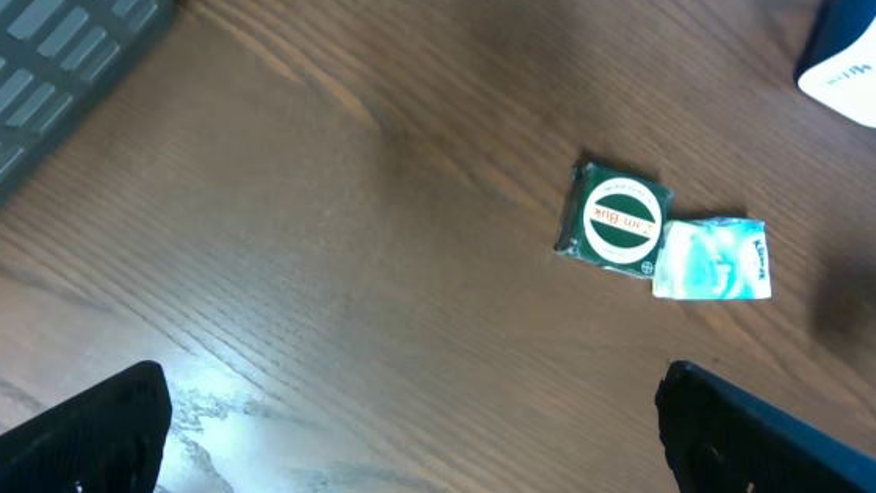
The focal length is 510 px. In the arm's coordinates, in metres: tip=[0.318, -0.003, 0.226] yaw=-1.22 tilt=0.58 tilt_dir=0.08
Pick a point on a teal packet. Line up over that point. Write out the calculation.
Teal packet: at (712, 263)
Going straight down, the gripper lands at: (342, 301)
Error right in the picture: about 0.239 m
Error up in the picture: about 0.027 m
Picture right, in the arm's axes = (cos(yaw), sin(yaw)) = (cos(-1.22), sin(-1.22)) = (0.344, -0.939)
Picture up, in the arm's axes = (-sin(yaw), cos(yaw)) = (0.939, 0.344)
Move = error right * picture right + error up * picture up = 0.239 * (0.344, -0.939) + 0.027 * (0.939, 0.344) = (0.108, -0.215) m
Goal = tip + move = (0.318, -0.003) + (0.108, -0.215) = (0.426, -0.218) m
Length of the move = sqrt(0.108^2 + (-0.215)^2) = 0.241 m
Lined up before the move (within 0.02 m)? 0.241 >= 0.02, so no
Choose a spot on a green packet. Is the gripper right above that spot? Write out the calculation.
Green packet: at (618, 204)
Going straight down, the gripper lands at: (342, 301)
Error right in the picture: about 0.176 m
Error up in the picture: about 0.064 m
Picture right, in the arm's axes = (cos(yaw), sin(yaw)) = (cos(-1.22), sin(-1.22)) = (0.344, -0.939)
Picture up, in the arm's axes = (-sin(yaw), cos(yaw)) = (0.939, 0.344)
Move = error right * picture right + error up * picture up = 0.176 * (0.344, -0.939) + 0.064 * (0.939, 0.344) = (0.121, -0.143) m
Goal = tip + move = (0.318, -0.003) + (0.121, -0.143) = (0.439, -0.146) m
Length of the move = sqrt(0.121^2 + (-0.143)^2) = 0.187 m
Lined up (within 0.02 m)? 0.187 >= 0.02, so no
